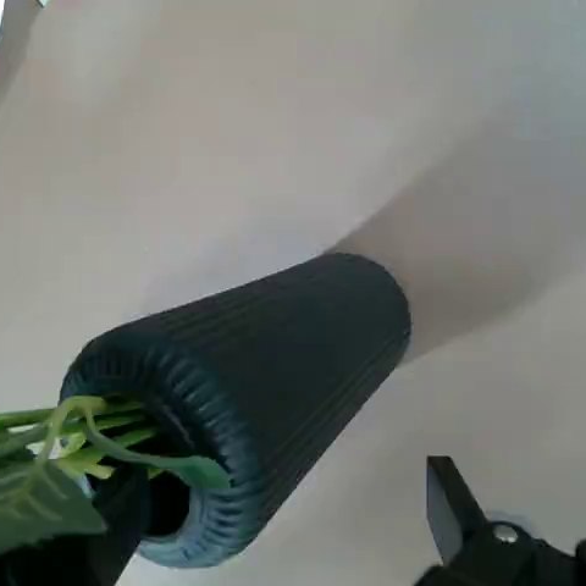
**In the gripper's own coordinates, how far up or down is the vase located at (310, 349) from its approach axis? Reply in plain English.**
The up/down move of the end effector in its own frame that lines it up with the vase located at (310, 349) is 2.7 centimetres up.

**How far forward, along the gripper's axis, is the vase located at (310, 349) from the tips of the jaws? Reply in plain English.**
In the pointing direction, the distance still to close between the jaws and the vase located at (310, 349) is 4.3 centimetres.

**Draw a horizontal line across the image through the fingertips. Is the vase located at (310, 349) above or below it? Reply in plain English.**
The vase located at (310, 349) appears above the fingertips in the image.

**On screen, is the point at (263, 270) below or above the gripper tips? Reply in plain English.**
The point at (263, 270) appears above the gripper tips in the image.

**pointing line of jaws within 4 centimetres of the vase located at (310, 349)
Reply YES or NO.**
YES

